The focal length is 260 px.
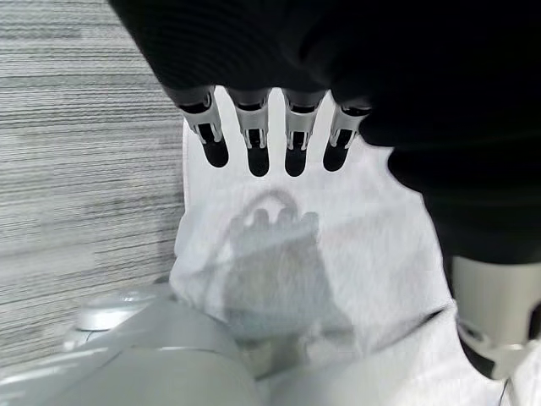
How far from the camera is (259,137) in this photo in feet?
0.518

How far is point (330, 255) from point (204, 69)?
0.753 ft

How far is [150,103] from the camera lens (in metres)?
0.506

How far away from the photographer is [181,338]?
223 mm

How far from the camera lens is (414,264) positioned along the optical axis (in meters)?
0.280

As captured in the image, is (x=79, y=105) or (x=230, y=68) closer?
(x=230, y=68)

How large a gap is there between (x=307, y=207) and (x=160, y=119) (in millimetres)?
385

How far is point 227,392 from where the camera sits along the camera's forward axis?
0.183 m

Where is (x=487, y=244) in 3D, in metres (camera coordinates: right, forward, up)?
(0.049, 0.062, -0.006)

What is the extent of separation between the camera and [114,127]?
48.8 centimetres

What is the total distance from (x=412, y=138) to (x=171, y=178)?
0.514 meters

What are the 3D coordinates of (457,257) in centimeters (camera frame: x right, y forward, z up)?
(4.9, 7.2, -1.1)

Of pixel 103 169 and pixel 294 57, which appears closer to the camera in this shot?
pixel 294 57

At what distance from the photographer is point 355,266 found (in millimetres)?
273

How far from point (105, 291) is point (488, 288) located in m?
0.577

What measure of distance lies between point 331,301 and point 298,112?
19.6 centimetres

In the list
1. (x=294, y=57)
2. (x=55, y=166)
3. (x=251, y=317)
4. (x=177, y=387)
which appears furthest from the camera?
(x=55, y=166)

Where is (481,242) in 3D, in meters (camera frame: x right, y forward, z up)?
(0.049, 0.063, -0.006)

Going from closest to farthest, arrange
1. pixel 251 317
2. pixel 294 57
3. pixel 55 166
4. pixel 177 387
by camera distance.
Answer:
pixel 294 57, pixel 177 387, pixel 251 317, pixel 55 166

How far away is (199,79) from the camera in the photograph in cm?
7.5

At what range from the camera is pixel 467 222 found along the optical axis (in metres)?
0.062

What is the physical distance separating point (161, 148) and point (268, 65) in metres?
0.503

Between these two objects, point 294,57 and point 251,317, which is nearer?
point 294,57
